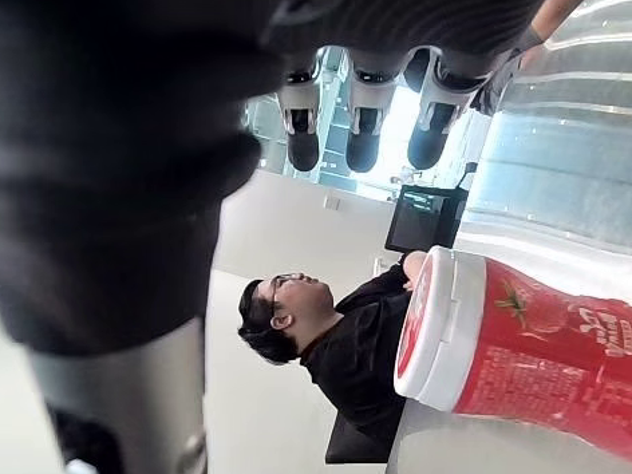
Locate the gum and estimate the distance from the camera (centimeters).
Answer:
[555,347], 13.6 centimeters

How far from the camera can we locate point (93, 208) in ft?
0.159

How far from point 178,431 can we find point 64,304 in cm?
3.1

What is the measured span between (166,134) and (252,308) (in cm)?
96.8

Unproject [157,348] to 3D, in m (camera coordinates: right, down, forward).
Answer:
(-0.025, 0.017, 0.062)

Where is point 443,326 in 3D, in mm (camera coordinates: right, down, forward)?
(42, 30, 136)

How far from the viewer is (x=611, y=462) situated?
179mm

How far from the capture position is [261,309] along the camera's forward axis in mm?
980

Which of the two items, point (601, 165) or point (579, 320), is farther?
point (601, 165)

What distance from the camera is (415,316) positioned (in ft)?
0.526

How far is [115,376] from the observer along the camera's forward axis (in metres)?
0.060

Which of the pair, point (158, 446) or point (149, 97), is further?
point (158, 446)

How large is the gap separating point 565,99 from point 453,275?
0.280m

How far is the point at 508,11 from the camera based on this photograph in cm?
8.0

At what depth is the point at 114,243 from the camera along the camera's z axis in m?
0.052

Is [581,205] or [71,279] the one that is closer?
[71,279]

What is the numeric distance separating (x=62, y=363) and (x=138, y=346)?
11 millimetres

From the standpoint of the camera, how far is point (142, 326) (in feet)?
0.194
